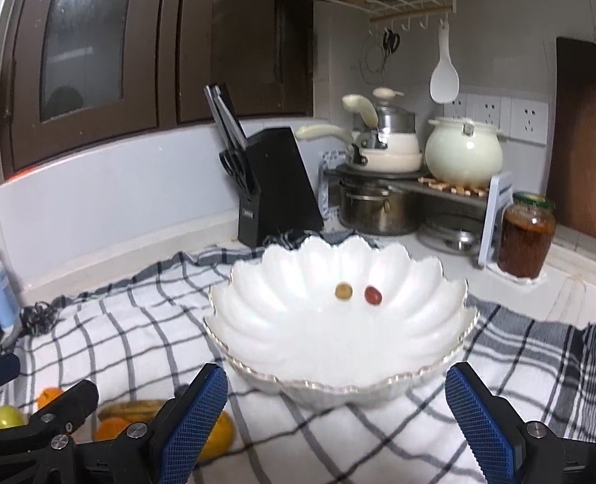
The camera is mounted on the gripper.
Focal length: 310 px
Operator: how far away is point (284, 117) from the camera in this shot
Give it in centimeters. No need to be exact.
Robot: 75 cm.
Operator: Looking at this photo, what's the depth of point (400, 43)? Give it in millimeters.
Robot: Roughly 577 mm from the viewpoint.
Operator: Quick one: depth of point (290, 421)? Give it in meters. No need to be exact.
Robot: 0.24 m.
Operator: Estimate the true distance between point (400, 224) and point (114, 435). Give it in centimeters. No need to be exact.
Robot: Roughly 62 cm.
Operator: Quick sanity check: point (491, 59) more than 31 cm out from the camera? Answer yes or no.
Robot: Yes
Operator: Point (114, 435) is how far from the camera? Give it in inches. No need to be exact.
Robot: Roughly 7 in from the viewpoint.
